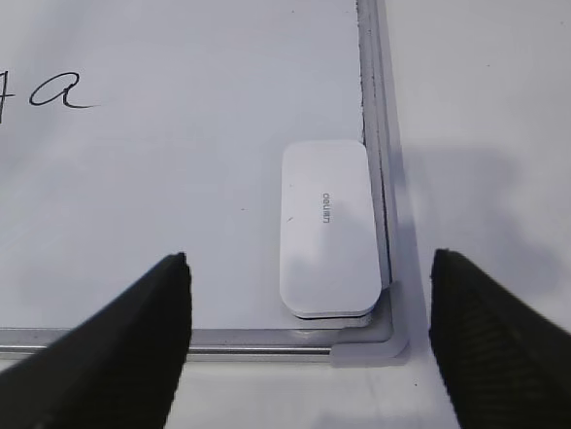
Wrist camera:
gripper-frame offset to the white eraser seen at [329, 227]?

1.7 cm right, 8.4 cm down and 17.3 cm forward

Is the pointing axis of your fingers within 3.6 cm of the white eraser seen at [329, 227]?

no

